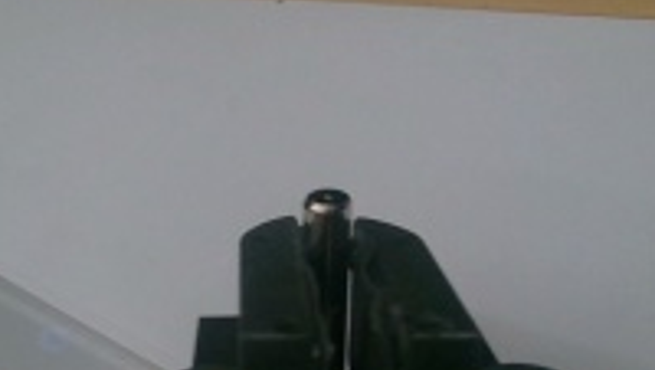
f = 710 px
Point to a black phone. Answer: This photo doesn't show any black phone.
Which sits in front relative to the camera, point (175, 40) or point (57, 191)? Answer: Point (57, 191).
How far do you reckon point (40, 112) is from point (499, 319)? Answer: Somewhere around 8.1in.
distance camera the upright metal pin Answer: Its depth is about 3.5in.
